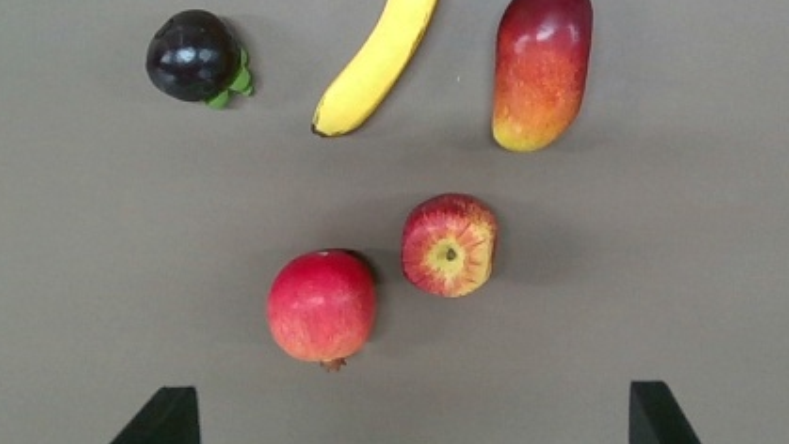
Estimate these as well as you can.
Input: What's the grasp width for the small round apple at column 449, row 239? In centimetres, please.
Output: 6.2
Input: Determine whether the uniformly red fruit at column 322, row 294 is wider than 5cm.
Output: yes
